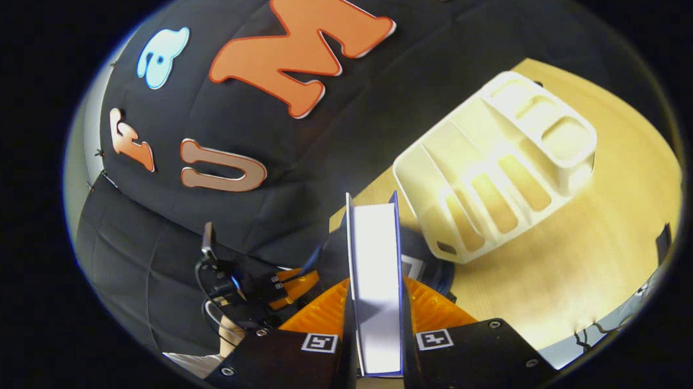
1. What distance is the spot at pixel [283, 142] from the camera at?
Approx. 53.9cm
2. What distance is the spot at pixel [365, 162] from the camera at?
Approx. 68.3cm
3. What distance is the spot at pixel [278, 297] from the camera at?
Approx. 30.6cm
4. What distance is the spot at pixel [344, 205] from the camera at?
Approx. 87.1cm
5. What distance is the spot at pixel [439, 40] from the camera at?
Approx. 34.0cm
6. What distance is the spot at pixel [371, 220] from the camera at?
Approx. 14.3cm
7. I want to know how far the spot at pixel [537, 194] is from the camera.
Approx. 28.8cm
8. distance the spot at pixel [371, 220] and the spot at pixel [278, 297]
Approx. 28.0cm
